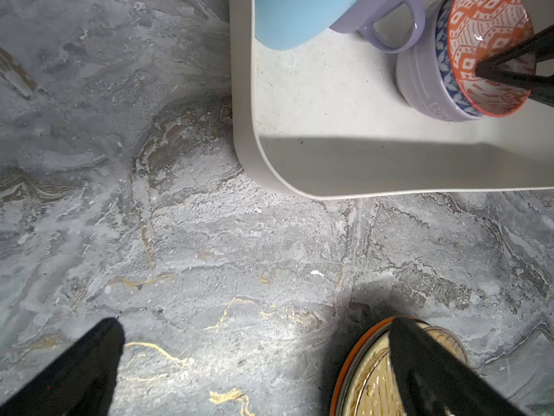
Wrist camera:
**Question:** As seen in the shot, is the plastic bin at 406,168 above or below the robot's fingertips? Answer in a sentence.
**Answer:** The plastic bin at 406,168 appears above the robot's fingertips in the shot.

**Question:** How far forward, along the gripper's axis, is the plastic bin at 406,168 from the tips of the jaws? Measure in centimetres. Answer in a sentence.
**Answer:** Only counting the approach direction, the plastic bin at 406,168 is forward of the fingertip plane by 21.7 centimeters.

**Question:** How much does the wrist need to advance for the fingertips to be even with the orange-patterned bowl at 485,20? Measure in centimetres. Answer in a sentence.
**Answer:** Only counting the approach direction, the orange-patterned bowl at 485,20 is forward of the fingertip plane by 25.2 centimeters.

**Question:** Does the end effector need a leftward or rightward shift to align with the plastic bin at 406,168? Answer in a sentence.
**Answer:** To line up with the plastic bin at 406,168, the gripper must shift right.

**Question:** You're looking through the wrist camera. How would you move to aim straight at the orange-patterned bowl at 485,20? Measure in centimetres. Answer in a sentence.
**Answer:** The alignment correction needed for the orange-patterned bowl at 485,20 in the gripper frame is 23.2 centimeters to the right and 8.9 centimeters up.

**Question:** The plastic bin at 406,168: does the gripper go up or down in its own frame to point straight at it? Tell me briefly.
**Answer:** The gripper should go down.

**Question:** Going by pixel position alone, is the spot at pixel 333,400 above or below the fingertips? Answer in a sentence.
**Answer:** In the image, the spot at pixel 333,400 is below the fingertips.

